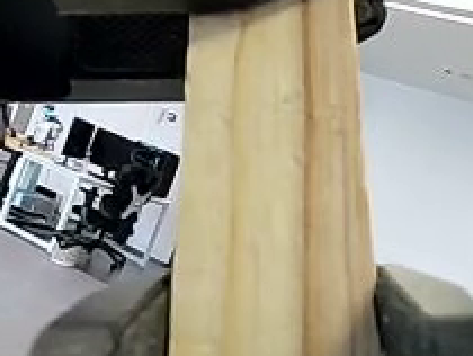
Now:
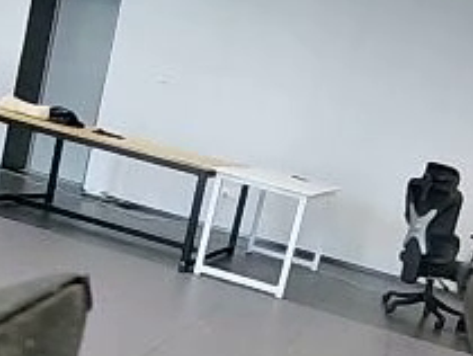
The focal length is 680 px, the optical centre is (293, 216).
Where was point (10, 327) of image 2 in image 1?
on the gripper
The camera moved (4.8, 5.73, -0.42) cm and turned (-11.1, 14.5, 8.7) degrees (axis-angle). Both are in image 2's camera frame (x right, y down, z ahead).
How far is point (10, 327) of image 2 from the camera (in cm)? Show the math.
Match in image 1: it moves with the camera, so can't triangulate
Estimated depth ≈ 7.6 cm
